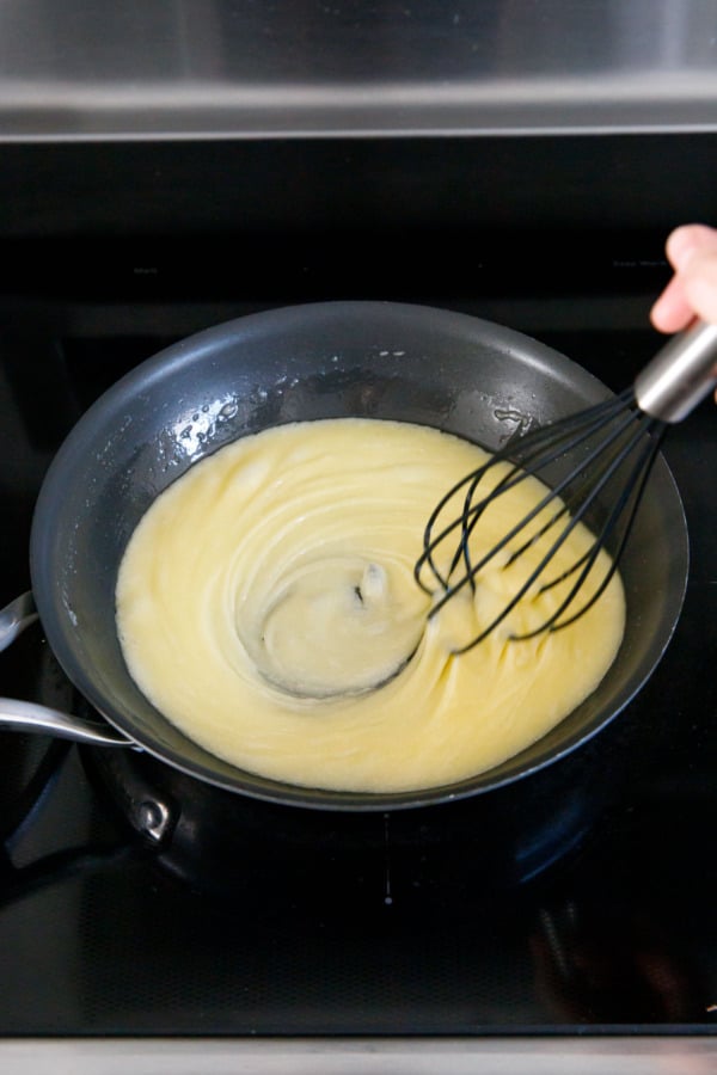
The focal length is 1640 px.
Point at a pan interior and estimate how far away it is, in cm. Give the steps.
Pixel: (313, 388)
Edges: (41, 503), (667, 474)
Size in pixels = √((667 − 41)² + (503 − 474)²) = 627 px
Physical size ≈ 27.0 cm
Depth = focal length × physical size ÷ size in pixels = 1640 × 27.0 ÷ 627 = 70.6 cm
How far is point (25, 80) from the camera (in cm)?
73.4
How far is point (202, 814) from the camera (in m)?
0.61
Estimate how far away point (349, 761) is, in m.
0.61
